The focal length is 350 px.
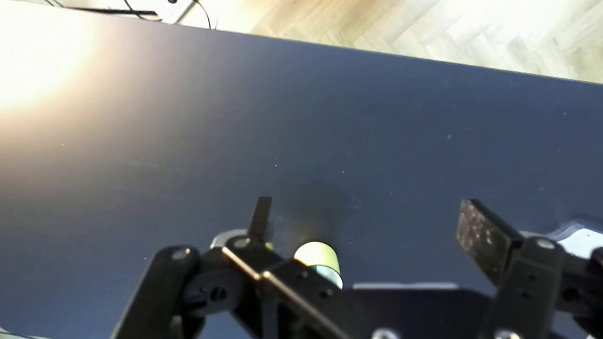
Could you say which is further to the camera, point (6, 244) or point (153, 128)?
point (6, 244)

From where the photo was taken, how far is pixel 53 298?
733 millimetres

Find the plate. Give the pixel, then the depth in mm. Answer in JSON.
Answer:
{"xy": [583, 241], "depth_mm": 670}

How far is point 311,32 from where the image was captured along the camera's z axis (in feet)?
4.219

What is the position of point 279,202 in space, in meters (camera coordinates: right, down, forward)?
(-0.045, 0.059, 0.650)

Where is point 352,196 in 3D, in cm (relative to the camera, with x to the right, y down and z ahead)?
(9.1, 4.7, 64.3)

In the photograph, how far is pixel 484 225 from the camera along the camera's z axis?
0.452ft

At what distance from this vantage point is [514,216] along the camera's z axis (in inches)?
25.80

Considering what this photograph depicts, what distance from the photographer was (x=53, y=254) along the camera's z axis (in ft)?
2.275

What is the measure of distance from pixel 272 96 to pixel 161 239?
35.8cm

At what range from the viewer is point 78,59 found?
22.18 inches

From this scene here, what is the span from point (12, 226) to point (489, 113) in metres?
0.908

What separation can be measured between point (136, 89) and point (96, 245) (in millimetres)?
330

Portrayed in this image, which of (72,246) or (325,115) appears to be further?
(72,246)

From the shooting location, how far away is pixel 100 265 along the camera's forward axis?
0.703m

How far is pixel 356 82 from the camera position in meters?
0.572

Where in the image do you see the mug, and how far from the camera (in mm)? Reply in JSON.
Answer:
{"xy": [320, 254], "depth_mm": 626}

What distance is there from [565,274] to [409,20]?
4.371ft

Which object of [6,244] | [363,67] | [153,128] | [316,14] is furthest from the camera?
[316,14]
